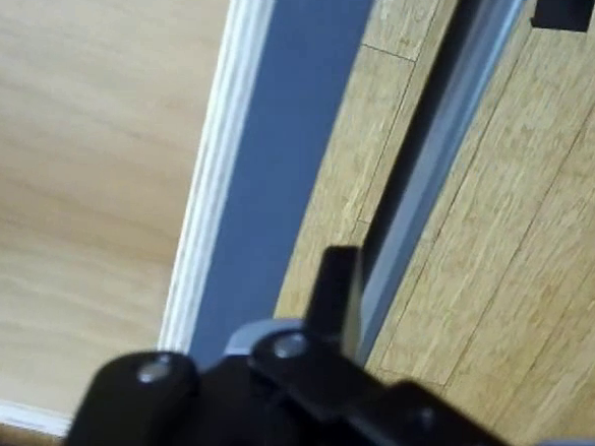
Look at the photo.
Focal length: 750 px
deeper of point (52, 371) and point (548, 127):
point (548, 127)
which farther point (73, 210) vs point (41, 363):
point (73, 210)
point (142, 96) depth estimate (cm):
31.5
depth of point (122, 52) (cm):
30.6
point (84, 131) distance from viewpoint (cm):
32.7
